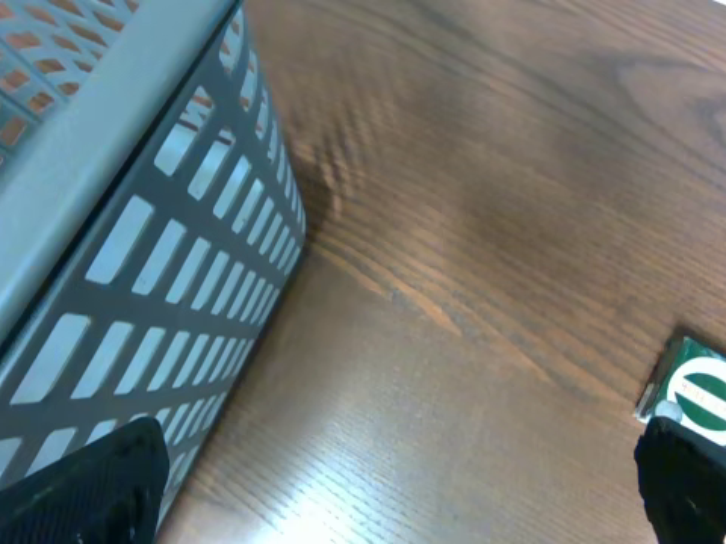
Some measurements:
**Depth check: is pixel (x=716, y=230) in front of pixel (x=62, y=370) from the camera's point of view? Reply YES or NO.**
NO

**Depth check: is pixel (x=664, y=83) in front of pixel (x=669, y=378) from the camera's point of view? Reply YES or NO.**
NO

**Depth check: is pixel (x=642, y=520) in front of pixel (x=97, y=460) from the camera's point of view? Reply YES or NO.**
NO

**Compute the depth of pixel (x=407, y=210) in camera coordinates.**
About 38.4 cm.

